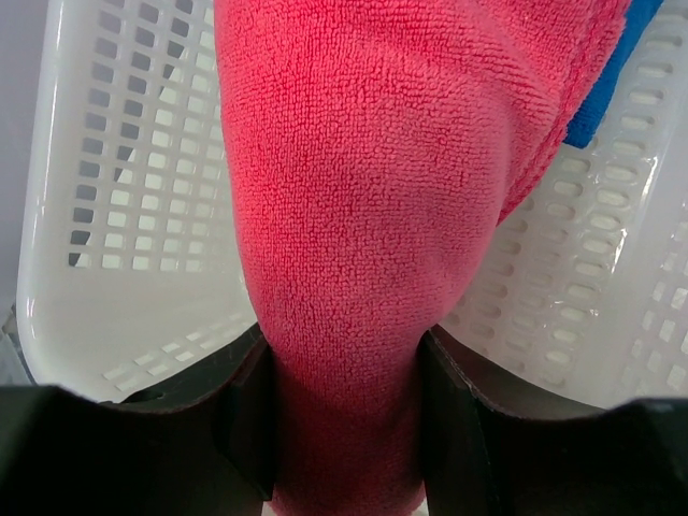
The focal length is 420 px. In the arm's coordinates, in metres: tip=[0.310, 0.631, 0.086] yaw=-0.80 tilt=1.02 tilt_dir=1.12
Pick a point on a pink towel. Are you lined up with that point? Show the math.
Pink towel: at (392, 124)
Where the gripper would land if lowered vertically: (412, 308)
Error right in the image ~ 0.041 m, ignoring height (the point only appears left of the landing spot because of the viewpoint)
Error up in the image ~ 0.042 m
Image right, in the arm's axes = (cos(yaw), sin(yaw)) = (cos(-0.80), sin(-0.80)) = (0.697, -0.717)
Image up, in the arm's axes = (-sin(yaw), cos(yaw)) = (0.717, 0.697)
Move = error right * image right + error up * image up = 0.041 * (0.697, -0.717) + 0.042 * (0.717, 0.697) = (0.059, 0.000) m
Goal = tip + move = (0.310, 0.631) + (0.059, 0.000) = (0.369, 0.631) m
Distance to move = sqrt(0.059**2 + 0.000**2) = 0.059 m
Lined up (within 0.02 m)? 0.059 >= 0.02, so no
